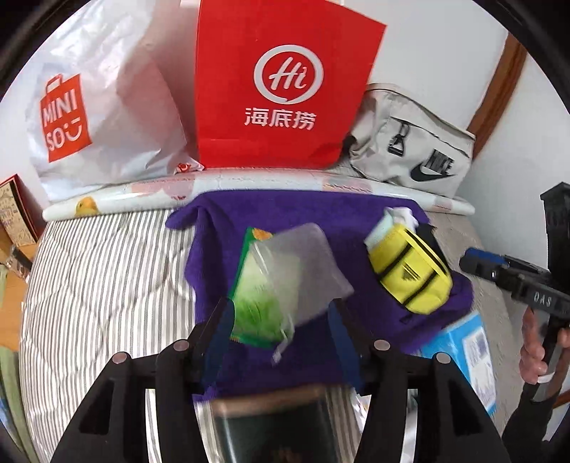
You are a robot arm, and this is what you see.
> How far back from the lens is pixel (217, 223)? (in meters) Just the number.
0.232
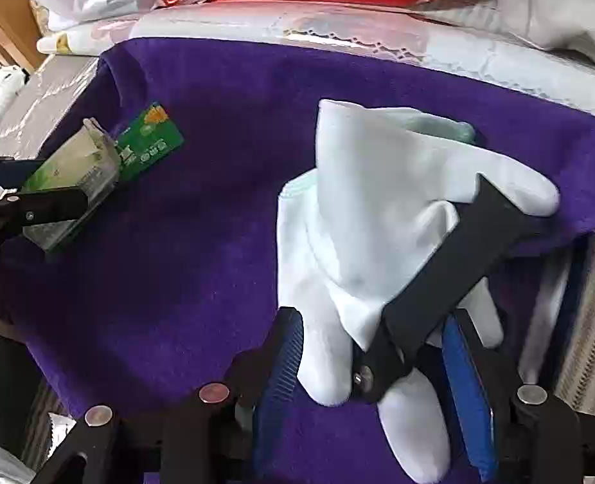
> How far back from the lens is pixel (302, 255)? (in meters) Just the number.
0.166
